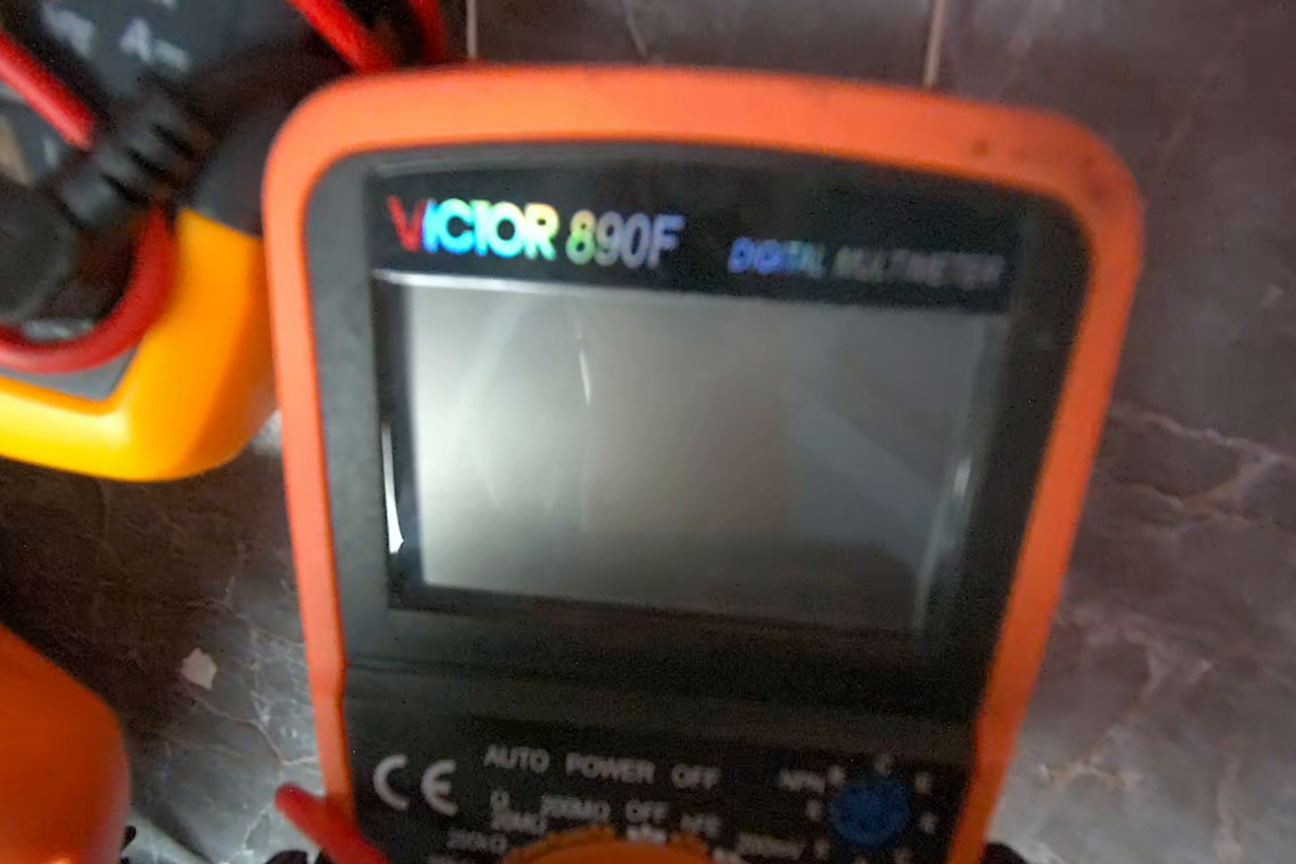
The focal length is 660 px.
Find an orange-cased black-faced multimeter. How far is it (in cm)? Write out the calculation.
Location: (774, 682)
Opposite edges: (286, 471), (1073, 536)
Size in pixels = √((1073 − 286)² + (536 − 471)²) = 790 px
Actual size ≈ 7.7 cm
Distance = focal length × actual size ÷ size in pixels = 660 × 7.7 ÷ 790 = 6.4 cm
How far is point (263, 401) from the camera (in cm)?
7.9
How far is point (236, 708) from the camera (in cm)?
12.5
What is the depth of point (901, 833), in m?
0.07
